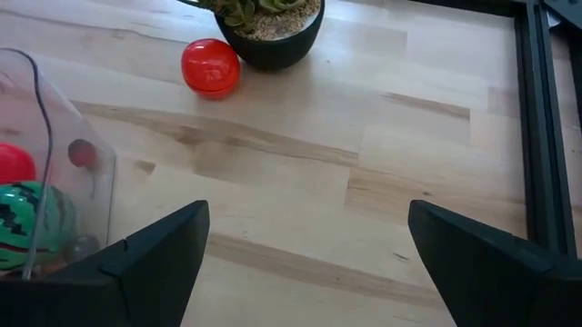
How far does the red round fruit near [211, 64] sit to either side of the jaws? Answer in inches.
3.2in left, more or less.
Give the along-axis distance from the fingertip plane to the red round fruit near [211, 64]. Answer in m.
Around 0.185m to go.
